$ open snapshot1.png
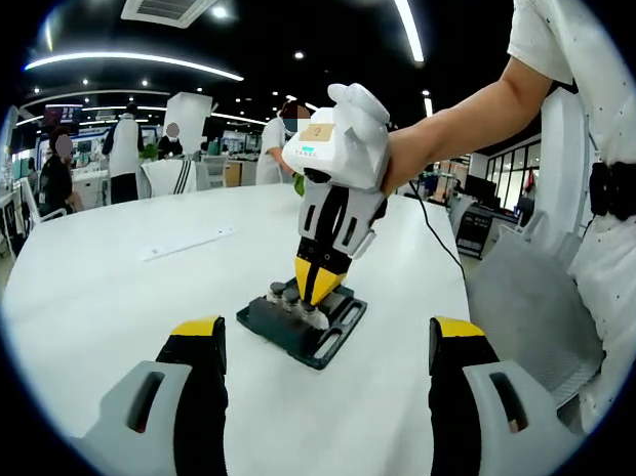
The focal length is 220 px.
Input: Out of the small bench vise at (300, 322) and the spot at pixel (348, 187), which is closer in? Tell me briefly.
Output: The spot at pixel (348, 187), I think.
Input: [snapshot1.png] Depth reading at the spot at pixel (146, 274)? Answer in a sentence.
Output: That's 12.1in.
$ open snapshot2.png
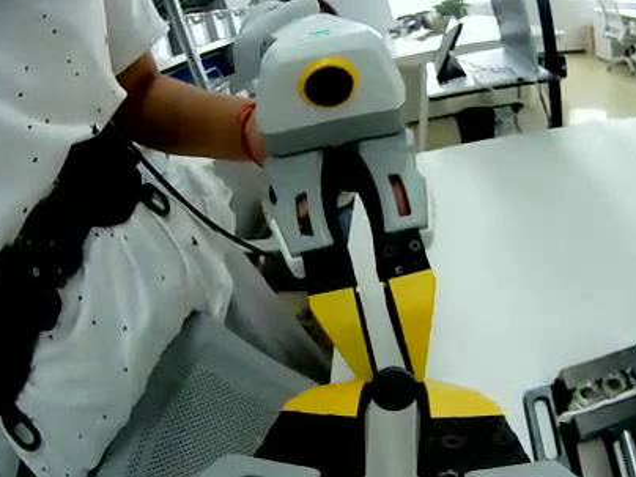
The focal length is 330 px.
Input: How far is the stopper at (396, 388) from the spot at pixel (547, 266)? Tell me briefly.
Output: approx 12.4in
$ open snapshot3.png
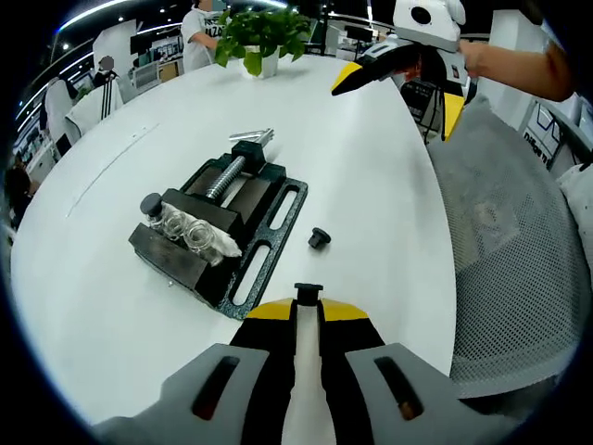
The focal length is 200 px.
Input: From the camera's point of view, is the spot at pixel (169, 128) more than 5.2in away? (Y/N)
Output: Y
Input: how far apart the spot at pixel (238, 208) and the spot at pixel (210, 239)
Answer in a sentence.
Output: It comes to 2.0in.
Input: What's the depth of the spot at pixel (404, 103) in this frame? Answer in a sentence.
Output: The depth is 21.9in.
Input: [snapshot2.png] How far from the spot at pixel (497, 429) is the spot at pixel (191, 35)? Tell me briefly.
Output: Somewhere around 85.8in.
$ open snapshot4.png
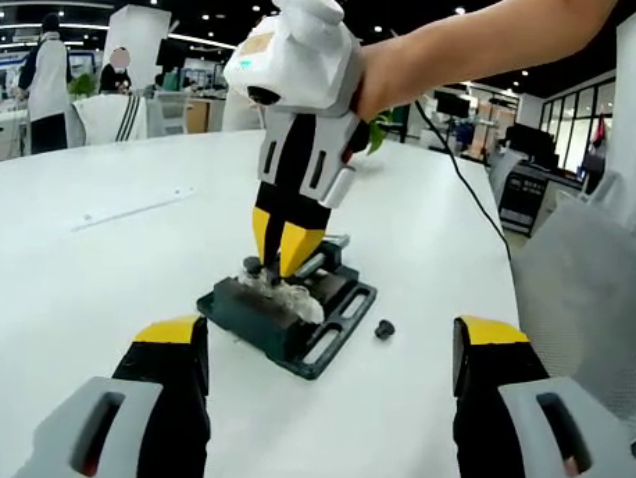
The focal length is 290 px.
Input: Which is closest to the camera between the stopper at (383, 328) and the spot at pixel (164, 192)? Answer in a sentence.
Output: The stopper at (383, 328) is the nearer one.
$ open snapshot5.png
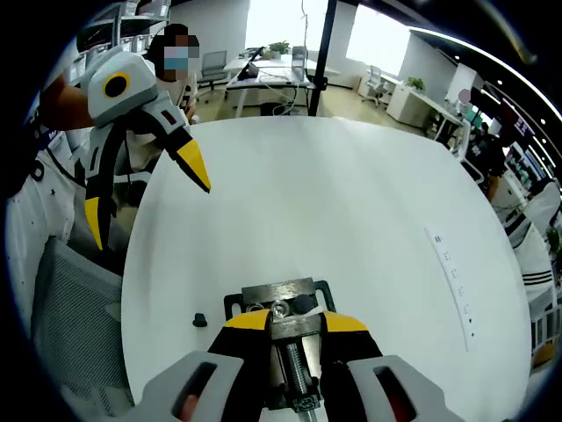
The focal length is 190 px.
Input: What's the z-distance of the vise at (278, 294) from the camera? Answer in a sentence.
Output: It's roughly 7.4in from the lens.
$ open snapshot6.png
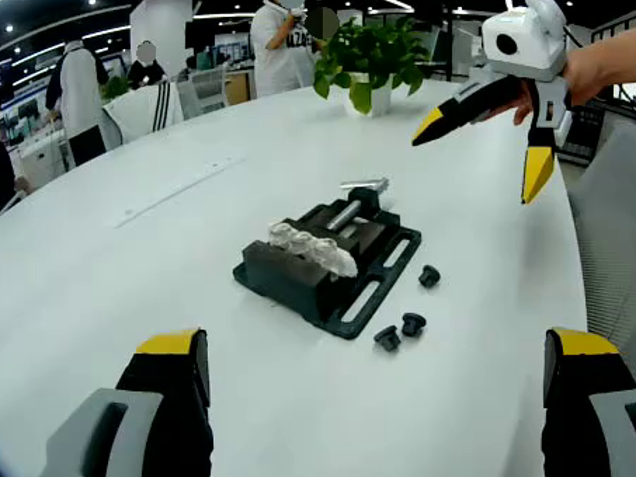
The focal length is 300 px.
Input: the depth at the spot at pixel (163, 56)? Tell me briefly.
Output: Roughly 172.0in from the viewpoint.
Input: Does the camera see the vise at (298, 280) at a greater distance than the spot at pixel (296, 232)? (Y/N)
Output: N
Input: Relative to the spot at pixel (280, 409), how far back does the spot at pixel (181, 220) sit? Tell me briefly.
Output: Something like 8.5in.
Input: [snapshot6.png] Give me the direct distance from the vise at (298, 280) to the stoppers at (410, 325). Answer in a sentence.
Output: The distance is about 3.5in.
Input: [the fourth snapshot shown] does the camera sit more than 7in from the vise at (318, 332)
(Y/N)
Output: Y
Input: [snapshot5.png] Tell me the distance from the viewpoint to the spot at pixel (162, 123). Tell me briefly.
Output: 5.0in.
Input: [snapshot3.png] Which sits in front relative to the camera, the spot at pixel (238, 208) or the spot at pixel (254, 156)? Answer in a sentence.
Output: It looks like the spot at pixel (238, 208) is nearer.
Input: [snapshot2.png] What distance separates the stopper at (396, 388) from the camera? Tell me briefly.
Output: Estimated at 4.2in.
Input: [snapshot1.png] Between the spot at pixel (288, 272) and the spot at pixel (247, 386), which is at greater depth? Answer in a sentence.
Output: The more distant is the spot at pixel (288, 272).
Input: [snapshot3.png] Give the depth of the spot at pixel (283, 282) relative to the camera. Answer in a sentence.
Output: The spot at pixel (283, 282) sits about 5.9in away.
